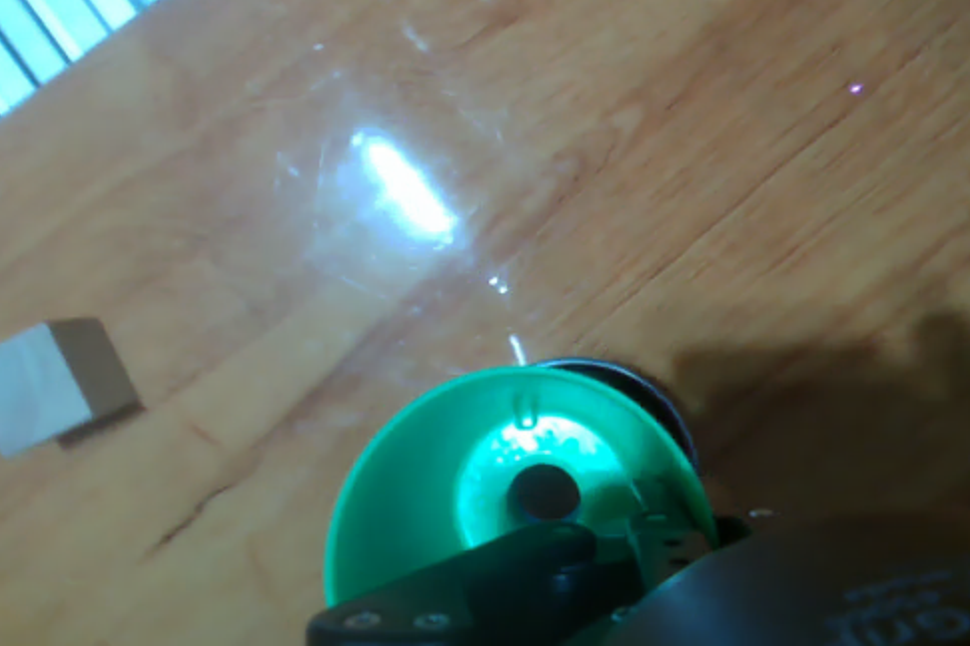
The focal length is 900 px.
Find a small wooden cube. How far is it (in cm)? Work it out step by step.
Position in the image: (44, 383)
Edges: (23, 334), (68, 432)
Size in the image = sqrt((68 - 23)^2 + (432 - 334)^2) = 108 px
Real size ≈ 4.8 cm
Depth = focal length * real size / size in the image = 900 * 4.8 / 108 = 40.0 cm
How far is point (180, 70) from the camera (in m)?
0.457
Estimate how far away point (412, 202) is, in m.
0.460
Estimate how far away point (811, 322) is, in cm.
46.4
